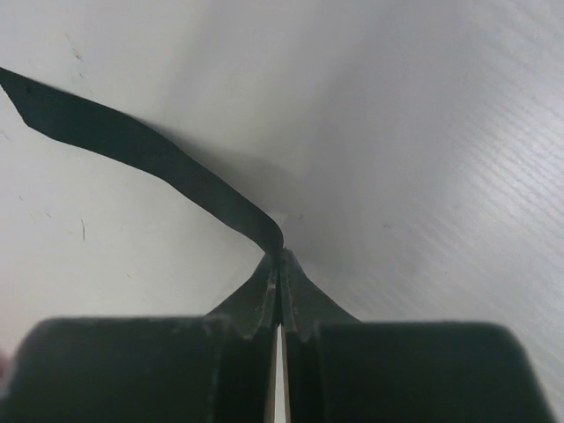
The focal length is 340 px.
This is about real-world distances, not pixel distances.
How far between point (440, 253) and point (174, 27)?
0.484 ft

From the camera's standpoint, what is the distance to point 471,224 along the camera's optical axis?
0.451ft

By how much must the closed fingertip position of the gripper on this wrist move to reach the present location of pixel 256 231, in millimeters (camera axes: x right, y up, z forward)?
(-12, 12, 15)

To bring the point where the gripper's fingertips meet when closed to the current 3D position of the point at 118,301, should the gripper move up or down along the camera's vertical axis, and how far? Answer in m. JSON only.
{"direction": "down", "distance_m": 0.036}

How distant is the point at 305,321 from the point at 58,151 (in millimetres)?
180

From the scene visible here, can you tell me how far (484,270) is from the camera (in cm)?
14.4

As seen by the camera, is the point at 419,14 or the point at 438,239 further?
the point at 438,239

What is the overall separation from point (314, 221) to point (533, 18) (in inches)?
4.15

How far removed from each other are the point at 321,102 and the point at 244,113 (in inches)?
1.34

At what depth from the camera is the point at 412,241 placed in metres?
0.148

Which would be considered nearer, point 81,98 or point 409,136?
point 409,136

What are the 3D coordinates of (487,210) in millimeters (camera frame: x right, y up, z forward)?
(80, 4, 134)

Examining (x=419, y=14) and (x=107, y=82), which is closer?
(x=419, y=14)

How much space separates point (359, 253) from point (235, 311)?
0.090m

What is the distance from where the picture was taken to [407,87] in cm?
12.4

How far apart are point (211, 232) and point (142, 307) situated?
0.272 feet

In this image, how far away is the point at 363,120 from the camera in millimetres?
134

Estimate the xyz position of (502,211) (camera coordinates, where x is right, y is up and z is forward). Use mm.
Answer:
(85, 3, 132)

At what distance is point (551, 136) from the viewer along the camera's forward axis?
0.383 feet

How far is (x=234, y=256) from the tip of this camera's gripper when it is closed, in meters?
0.035

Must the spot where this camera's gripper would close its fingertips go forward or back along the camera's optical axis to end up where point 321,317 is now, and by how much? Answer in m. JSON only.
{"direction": "back", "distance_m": 0.072}

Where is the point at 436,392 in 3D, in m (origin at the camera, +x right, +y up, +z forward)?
(0.013, -0.015, 0.029)

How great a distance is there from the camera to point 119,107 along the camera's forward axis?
162mm

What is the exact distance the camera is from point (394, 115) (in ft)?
0.425

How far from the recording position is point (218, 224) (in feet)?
0.557
